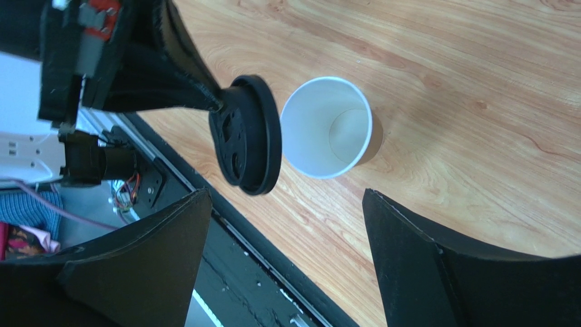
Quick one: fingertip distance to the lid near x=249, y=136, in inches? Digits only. 2.1
